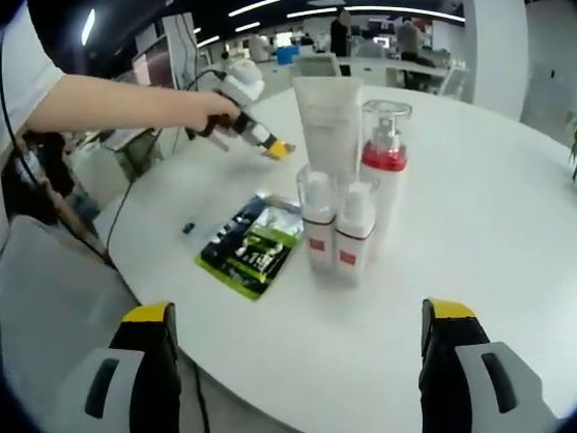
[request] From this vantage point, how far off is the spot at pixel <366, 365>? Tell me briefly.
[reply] Close to 15.6 cm.
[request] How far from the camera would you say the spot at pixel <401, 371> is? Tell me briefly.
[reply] The camera is 14.2 cm from the spot at pixel <401, 371>.
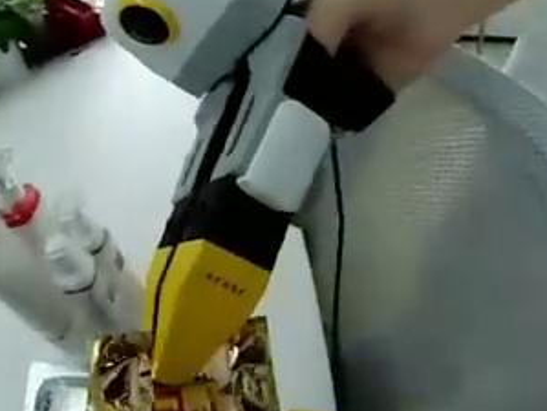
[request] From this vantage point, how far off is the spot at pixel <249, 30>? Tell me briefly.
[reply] Close to 14.1 cm.
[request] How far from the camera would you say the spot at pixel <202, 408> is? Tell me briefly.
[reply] The camera is 11.2 cm from the spot at pixel <202, 408>.
